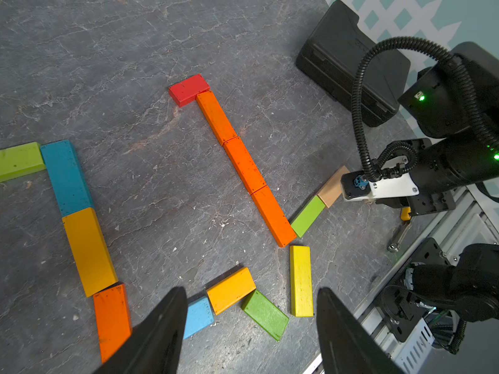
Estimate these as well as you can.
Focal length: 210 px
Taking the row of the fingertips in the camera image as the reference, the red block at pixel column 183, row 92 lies above it.
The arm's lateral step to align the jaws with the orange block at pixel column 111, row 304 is 15 cm to the left.
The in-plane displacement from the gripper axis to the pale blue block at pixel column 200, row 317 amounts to 6 cm to the left and 16 cm down.
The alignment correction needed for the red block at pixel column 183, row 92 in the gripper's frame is 11 cm to the left and 6 cm up.
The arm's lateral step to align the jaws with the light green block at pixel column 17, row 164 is 27 cm to the left.
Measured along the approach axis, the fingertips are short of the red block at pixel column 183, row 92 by 30 cm.
